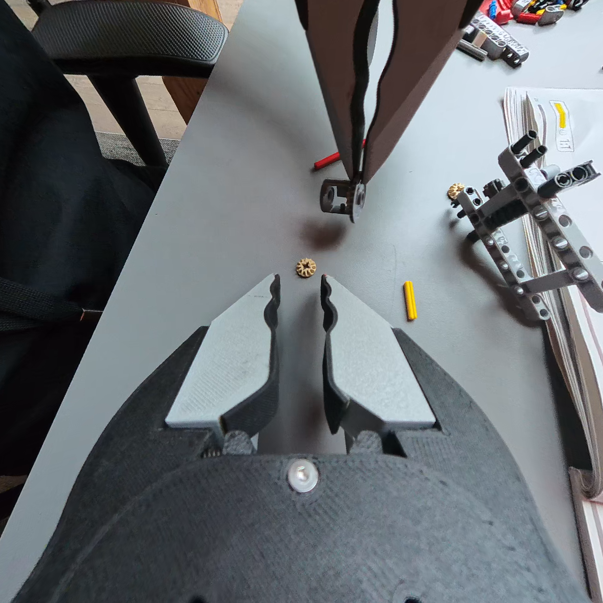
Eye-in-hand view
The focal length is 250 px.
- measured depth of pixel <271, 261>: 169 mm
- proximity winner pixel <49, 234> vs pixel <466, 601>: pixel <466, 601>
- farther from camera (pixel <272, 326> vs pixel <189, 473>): pixel <272, 326>
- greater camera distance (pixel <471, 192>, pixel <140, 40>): pixel <140, 40>
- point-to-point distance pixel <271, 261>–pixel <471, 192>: 130 mm
